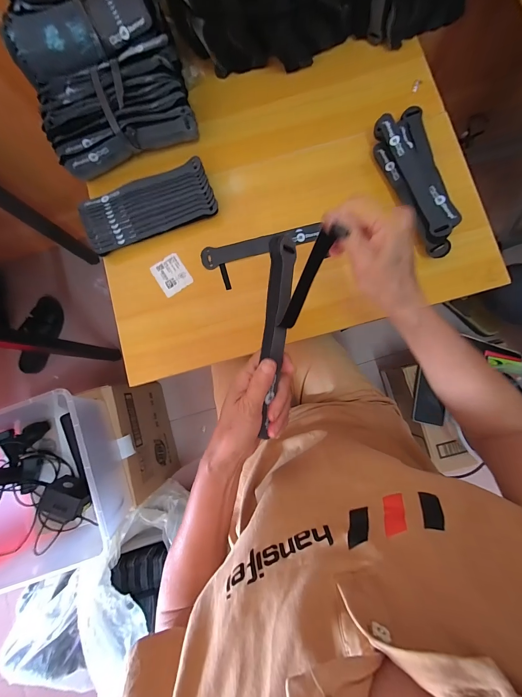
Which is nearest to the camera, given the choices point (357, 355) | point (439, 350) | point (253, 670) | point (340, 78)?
point (253, 670)

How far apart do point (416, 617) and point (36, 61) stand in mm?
745

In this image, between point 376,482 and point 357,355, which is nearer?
point 376,482

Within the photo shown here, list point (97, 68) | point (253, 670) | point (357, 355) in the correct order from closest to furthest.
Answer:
point (253, 670)
point (97, 68)
point (357, 355)

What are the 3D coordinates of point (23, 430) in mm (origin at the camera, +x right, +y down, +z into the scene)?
(-540, 187, 656)

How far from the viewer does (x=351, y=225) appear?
0.25 metres

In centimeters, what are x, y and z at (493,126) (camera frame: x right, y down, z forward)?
(77.5, -74.0, 96.4)

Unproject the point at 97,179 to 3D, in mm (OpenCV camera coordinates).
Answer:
(-279, -289, 493)

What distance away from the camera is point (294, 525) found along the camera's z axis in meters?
0.24

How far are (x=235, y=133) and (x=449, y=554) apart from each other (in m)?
0.60

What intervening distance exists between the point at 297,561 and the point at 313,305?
13.96 inches

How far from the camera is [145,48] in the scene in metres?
0.41

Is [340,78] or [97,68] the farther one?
[340,78]

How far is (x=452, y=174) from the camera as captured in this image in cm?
46.3

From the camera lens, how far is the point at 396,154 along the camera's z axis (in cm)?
41.5

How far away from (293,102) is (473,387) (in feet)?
1.72

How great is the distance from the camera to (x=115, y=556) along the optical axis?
0.64 meters

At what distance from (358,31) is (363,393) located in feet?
1.93

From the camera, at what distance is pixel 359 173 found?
0.46 m

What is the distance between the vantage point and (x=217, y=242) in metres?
0.46

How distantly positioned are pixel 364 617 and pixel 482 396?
9.11 inches

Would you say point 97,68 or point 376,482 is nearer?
point 376,482

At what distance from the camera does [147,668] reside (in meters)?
0.22
